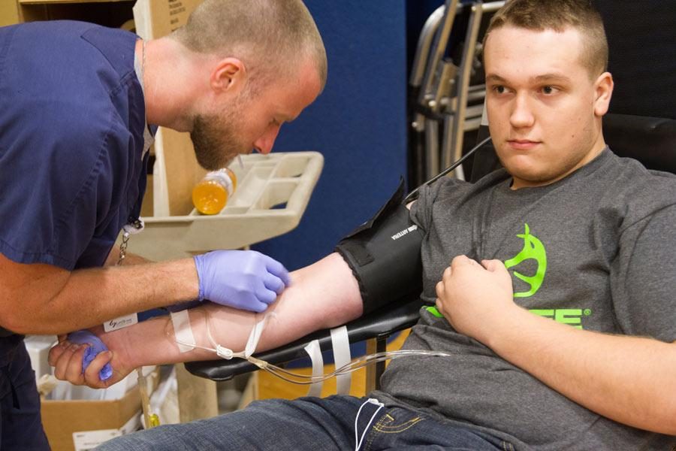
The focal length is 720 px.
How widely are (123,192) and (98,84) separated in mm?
197

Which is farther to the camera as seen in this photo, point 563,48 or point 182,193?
point 182,193

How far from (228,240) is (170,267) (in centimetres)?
38

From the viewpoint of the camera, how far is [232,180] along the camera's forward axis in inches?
73.7

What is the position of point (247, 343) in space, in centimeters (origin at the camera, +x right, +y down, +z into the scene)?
(-17, 22, 133)

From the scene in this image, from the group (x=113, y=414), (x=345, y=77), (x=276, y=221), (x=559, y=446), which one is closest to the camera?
(x=559, y=446)

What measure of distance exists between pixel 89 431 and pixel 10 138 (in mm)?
1150

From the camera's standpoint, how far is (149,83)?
125cm

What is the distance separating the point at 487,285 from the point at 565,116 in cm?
32

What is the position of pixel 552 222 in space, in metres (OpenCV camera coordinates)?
(0.37, 0.00, 1.25)

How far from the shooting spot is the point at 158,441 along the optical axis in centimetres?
116

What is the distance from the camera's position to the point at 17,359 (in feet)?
4.76

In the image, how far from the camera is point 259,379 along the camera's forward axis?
2.76m

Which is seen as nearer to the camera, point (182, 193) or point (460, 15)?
point (182, 193)

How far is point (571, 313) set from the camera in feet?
3.88

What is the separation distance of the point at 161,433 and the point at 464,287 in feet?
1.81

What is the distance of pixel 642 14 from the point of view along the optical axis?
1504 mm

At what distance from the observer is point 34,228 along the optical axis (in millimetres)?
1038

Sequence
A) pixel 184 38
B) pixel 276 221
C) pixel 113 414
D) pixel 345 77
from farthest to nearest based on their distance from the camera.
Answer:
pixel 345 77, pixel 113 414, pixel 276 221, pixel 184 38

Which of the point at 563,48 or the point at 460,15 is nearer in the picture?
the point at 563,48

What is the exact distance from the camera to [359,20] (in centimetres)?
248

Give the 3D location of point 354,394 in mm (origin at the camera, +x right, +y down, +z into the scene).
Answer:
(57, 596, 2559)

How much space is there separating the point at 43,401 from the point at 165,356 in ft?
2.72
